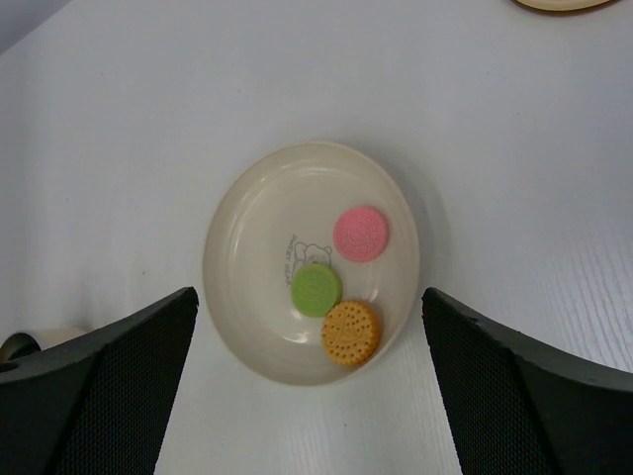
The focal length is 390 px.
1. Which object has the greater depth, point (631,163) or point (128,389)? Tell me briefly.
The more distant is point (631,163).
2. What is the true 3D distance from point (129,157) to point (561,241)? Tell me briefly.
Roughly 451 millimetres in a straight line.
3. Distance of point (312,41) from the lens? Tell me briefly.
Close to 362 millimetres.
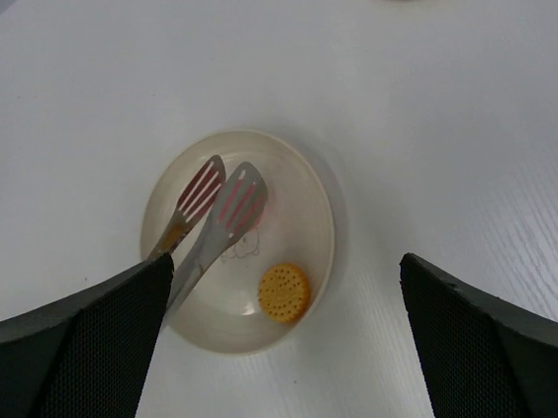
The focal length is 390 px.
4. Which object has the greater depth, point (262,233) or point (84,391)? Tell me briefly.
The more distant is point (262,233).
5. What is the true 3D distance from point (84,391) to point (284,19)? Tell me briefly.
Roughly 364 millimetres in a straight line.
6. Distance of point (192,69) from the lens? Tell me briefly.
Close to 413 millimetres.
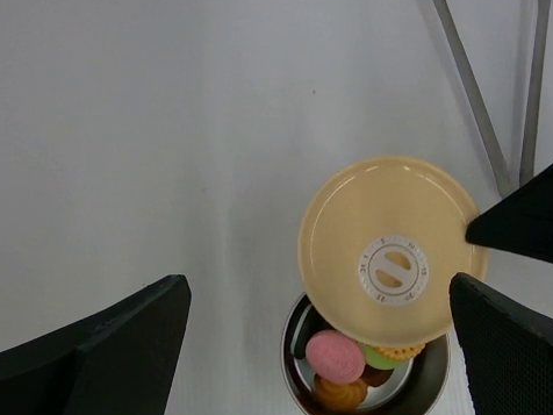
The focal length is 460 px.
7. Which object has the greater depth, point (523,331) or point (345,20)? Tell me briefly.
The more distant is point (345,20).
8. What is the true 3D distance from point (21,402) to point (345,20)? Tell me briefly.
Roughly 438 millimetres in a straight line.
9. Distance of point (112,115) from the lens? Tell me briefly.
Close to 420 millimetres.
